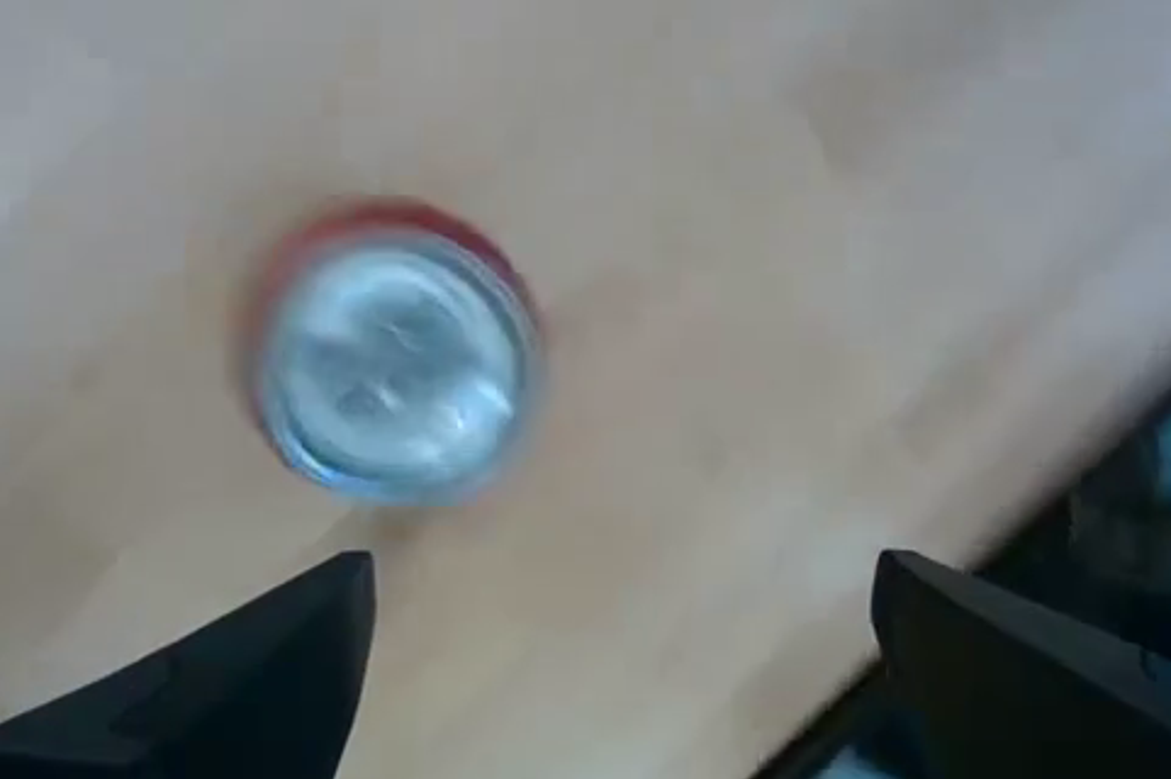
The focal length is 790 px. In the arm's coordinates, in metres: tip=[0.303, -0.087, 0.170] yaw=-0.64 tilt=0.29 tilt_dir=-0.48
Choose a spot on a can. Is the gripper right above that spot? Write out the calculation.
Can: at (398, 337)
Going straight down, the gripper lands at: (429, 354)
Error right in the image ≈ -0.011 m
Error up in the image ≈ 0.006 m
Image right, in the arm's axes = (cos(yaw), sin(yaw)) = (cos(-0.64), sin(-0.64)) = (0.802, -0.597)
Image up, in the arm's axes = (-sin(yaw), cos(yaw)) = (0.597, 0.802)
Move = error right · image right + error up · image up = -0.011 · (0.802, -0.597) + 0.006 · (0.597, 0.802) = (-0.005, 0.011) m
Goal = tip + move = (0.303, -0.087) + (-0.005, 0.011) = (0.298, -0.076) m
Distance to move = √((-0.005)² + 0.011²) = 0.012 m
Lined up (within 0.02 m)? 0.012 < 0.02, so yes
